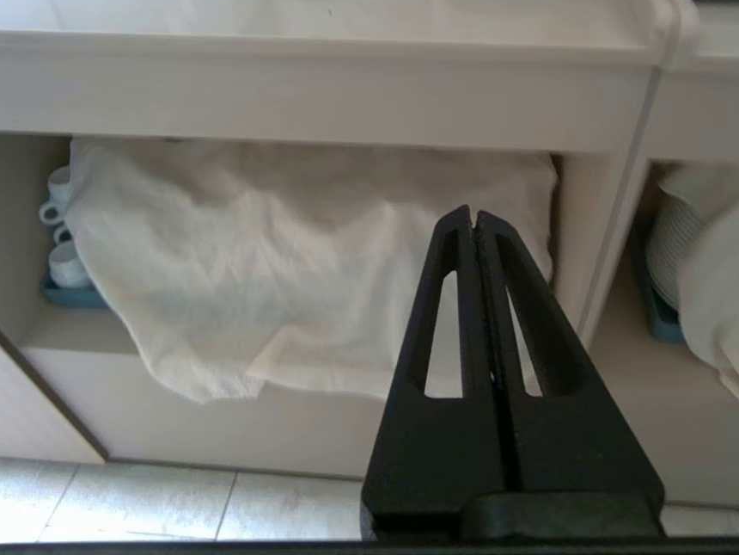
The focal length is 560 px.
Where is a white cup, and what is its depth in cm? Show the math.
Pixel: (67, 268)
Edges: (56, 247), (75, 287)
Size in pixels = √((75 - 56)² + (287 - 247)²) = 44 px
True size ≈ 6.9 cm
Distance = focal length × true size / size in pixels = 560 × 6.9 / 44 = 87.8 cm
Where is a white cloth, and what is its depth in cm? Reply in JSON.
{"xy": [254, 242], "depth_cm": 77.6}
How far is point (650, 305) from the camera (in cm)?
87.2
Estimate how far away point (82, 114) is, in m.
0.53
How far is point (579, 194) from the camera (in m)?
0.67
